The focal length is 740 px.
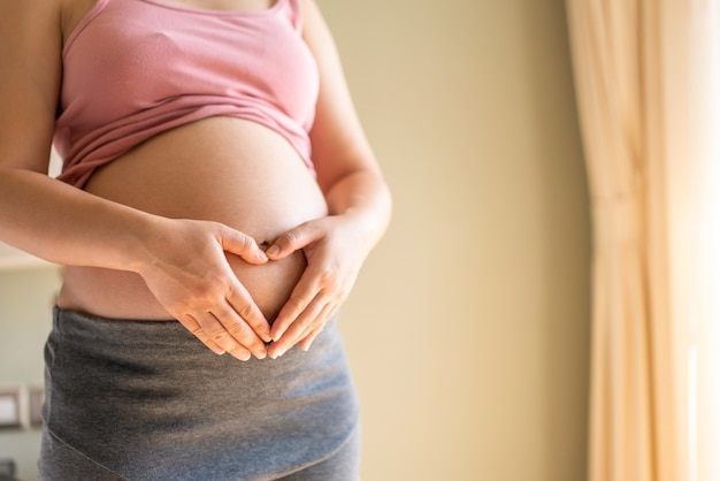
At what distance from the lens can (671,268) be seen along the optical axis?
1499 mm

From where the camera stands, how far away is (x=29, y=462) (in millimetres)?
1722

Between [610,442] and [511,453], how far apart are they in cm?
25

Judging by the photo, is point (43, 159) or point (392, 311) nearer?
point (43, 159)

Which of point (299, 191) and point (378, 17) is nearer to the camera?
point (299, 191)

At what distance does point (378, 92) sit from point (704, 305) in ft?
2.84

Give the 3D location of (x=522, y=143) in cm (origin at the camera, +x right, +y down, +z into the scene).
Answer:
(40, -24, 182)

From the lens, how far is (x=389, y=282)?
5.83ft

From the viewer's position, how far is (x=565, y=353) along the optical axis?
72.1 inches

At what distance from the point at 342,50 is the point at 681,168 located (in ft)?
2.67

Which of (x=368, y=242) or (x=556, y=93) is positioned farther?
(x=556, y=93)

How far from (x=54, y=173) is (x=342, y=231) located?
997mm

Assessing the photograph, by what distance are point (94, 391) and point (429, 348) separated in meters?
1.05

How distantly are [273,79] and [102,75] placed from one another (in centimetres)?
23

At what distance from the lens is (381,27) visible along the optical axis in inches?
70.1

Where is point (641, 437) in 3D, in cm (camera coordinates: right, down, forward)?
(60, 42, 156)

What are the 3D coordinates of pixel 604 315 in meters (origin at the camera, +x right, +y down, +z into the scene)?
(0.57, 0.17, 1.71)

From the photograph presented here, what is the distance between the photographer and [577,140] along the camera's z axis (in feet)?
5.99

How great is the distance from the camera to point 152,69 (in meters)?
0.93

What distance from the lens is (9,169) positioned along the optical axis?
2.75 feet

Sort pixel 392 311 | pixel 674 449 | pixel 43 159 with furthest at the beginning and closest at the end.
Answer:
1. pixel 392 311
2. pixel 674 449
3. pixel 43 159

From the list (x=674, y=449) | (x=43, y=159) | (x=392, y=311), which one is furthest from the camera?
(x=392, y=311)

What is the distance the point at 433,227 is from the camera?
70.9 inches
